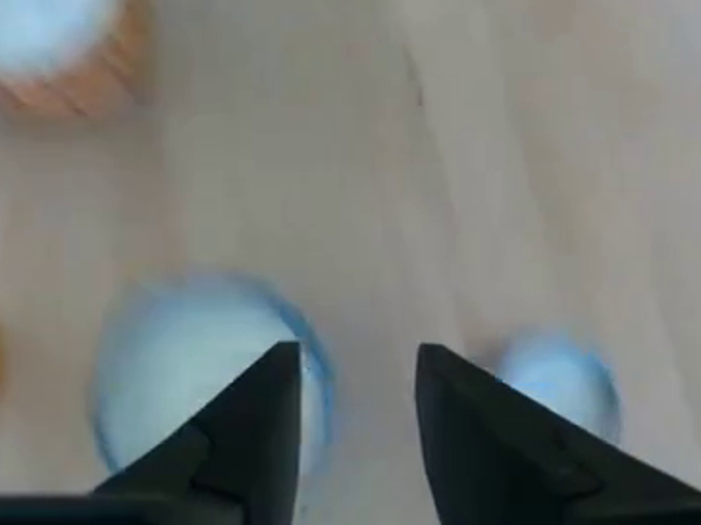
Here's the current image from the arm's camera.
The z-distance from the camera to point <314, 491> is 0.321 m.
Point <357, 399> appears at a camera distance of 0.330 m.
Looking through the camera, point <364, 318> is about 0.336 m away.
